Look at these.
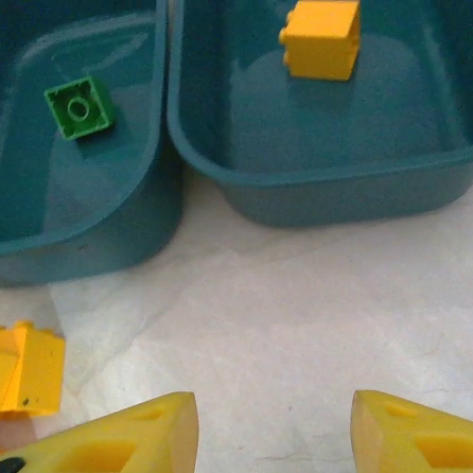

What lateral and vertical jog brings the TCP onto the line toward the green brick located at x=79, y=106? 0.126 m to the left, then 0.040 m up
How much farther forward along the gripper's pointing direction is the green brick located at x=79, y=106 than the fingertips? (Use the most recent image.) 0.219 m
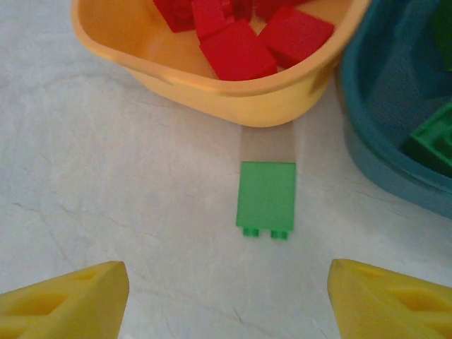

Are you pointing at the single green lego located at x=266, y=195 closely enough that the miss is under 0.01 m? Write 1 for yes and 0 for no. 0
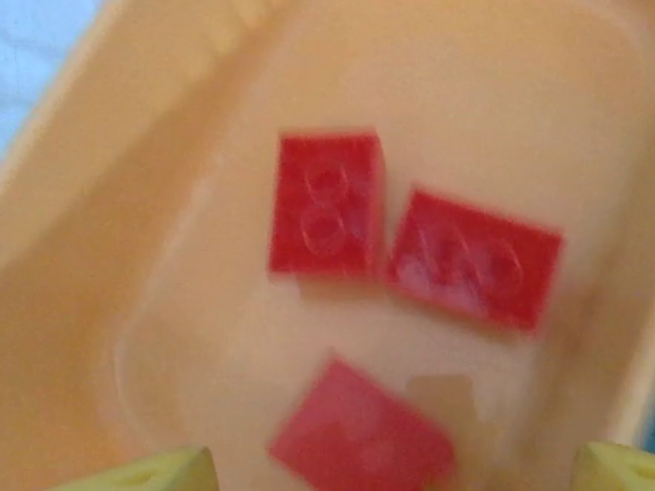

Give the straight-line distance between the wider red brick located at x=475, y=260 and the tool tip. 0.086 m
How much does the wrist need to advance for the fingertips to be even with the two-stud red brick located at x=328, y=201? 0.097 m
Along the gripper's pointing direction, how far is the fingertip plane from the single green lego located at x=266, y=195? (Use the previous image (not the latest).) 0.065 m
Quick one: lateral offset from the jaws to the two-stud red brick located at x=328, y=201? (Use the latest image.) 0.019 m to the left
